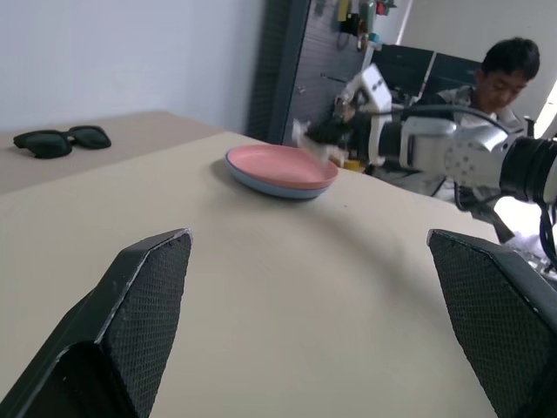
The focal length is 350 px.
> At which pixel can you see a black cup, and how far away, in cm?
Black cup not found.
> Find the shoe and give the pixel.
Shoe not visible.
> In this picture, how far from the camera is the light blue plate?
49.9 centimetres.
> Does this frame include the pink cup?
No.
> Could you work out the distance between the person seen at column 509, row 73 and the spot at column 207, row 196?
96.5 centimetres.
